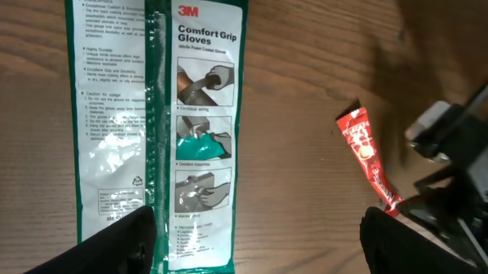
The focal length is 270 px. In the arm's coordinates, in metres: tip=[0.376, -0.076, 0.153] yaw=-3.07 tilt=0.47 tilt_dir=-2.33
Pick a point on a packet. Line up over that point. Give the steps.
Packet: at (157, 30)
Where the gripper would land: (196, 143)
Error right in the picture ≈ -0.028 m
Error up in the picture ≈ 0.091 m
Picture right, in the arm's axes = (cos(yaw), sin(yaw)) = (cos(-3.07), sin(-3.07)) = (-0.997, -0.072)
Picture up, in the arm's axes = (-sin(yaw), cos(yaw)) = (0.072, -0.997)
Move = error right * picture right + error up * picture up = -0.028 * (-0.997, -0.072) + 0.091 * (0.072, -0.997) = (0.034, -0.089) m
New position = tip + move = (0.376, -0.076) + (0.034, -0.089) = (0.410, -0.165) m
Length of the move = sqrt(0.034^2 + (-0.089)^2) = 0.095 m
Lined up already (within 0.02 m)? 0.095 >= 0.02, so no
